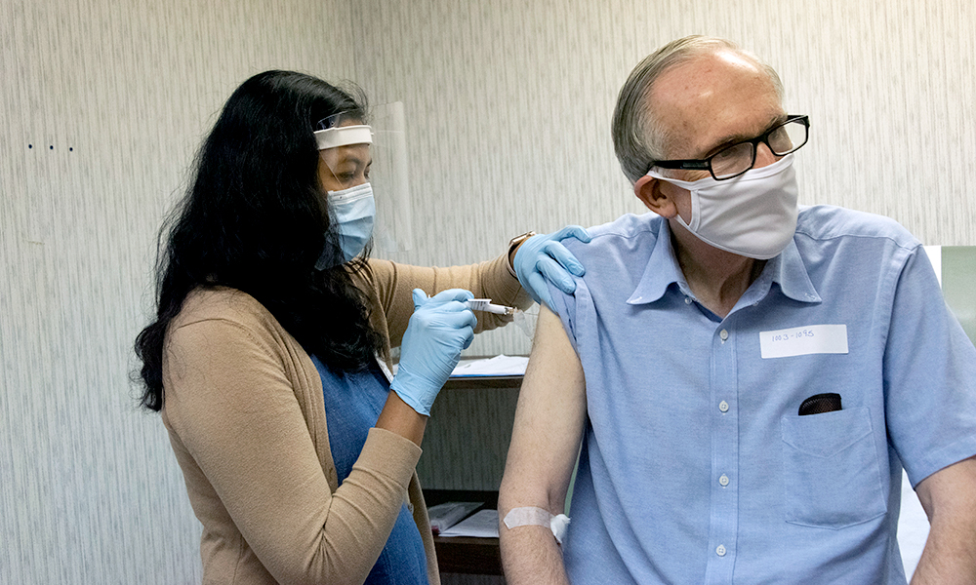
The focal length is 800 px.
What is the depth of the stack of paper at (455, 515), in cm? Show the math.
Edge pixels: (429, 519), (482, 505)
Actual span ≈ 19.5 cm
Apparent span = sqrt((482 - 429)^2 + (519 - 505)^2) = 55 px
Depth = focal length * actual span / apparent span = 800 * 19.5 / 55 = 283.6 cm
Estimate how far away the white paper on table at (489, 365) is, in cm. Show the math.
Edge pixels: (456, 366), (527, 364)
Actual span ≈ 24.0 cm
Apparent span = sqrt((527 - 456)^2 + (366 - 364)^2) = 71 px
Depth = focal length * actual span / apparent span = 800 * 24.0 / 71 = 270.4 cm
